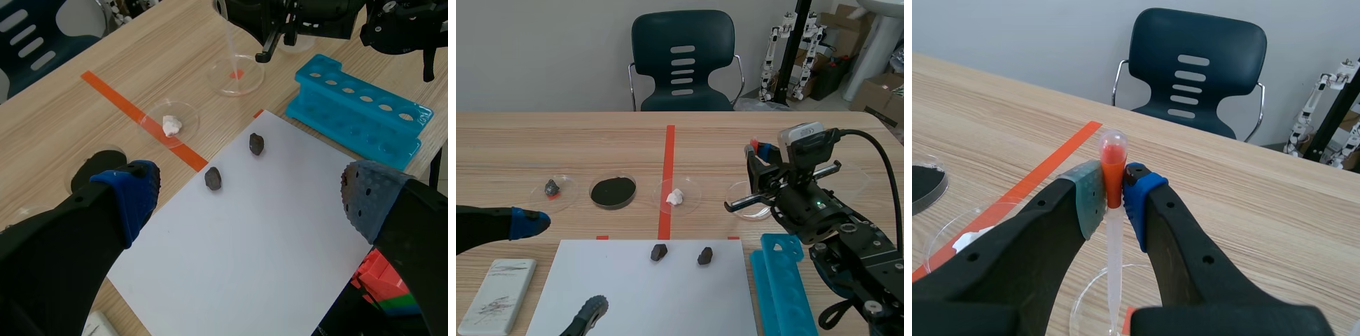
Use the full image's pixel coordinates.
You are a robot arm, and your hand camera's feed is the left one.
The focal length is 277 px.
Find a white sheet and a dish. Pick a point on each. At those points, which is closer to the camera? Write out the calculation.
White sheet: pixel (266, 245), depth ≈ 30.1 cm
Dish: pixel (217, 82), depth ≈ 44.4 cm
Comparison: 30.1 < 44.4
Closer: white sheet
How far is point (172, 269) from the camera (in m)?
0.300
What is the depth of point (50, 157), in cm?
40.8
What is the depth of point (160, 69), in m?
0.483
